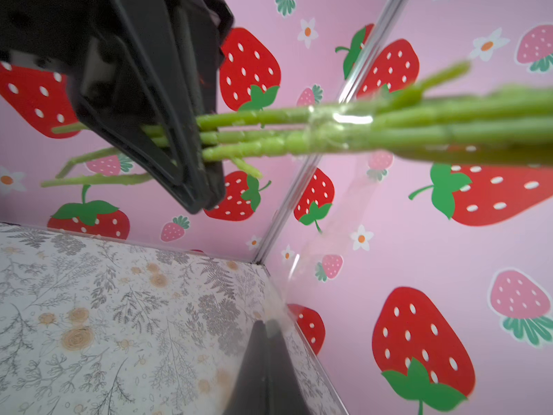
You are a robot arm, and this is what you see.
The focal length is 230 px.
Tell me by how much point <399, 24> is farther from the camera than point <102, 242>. 0.132 m
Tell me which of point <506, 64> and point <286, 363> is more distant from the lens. point <506, 64>
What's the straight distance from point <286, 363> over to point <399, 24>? 0.860 m
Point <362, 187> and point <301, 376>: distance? 0.445 m
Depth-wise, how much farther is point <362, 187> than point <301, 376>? 0.123 m
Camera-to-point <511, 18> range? 0.465 m
